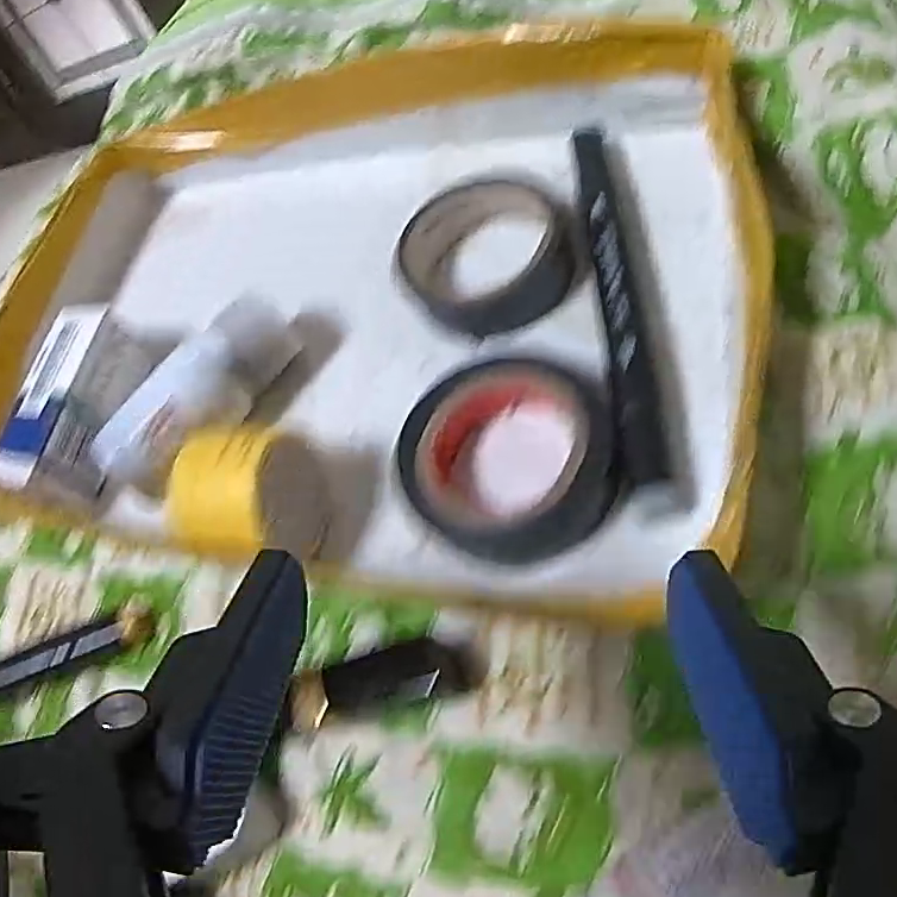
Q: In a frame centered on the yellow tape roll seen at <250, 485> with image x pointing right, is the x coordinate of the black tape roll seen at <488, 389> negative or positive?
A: Positive
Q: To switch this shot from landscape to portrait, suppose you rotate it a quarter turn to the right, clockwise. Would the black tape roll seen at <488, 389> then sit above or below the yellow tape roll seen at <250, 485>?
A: Below
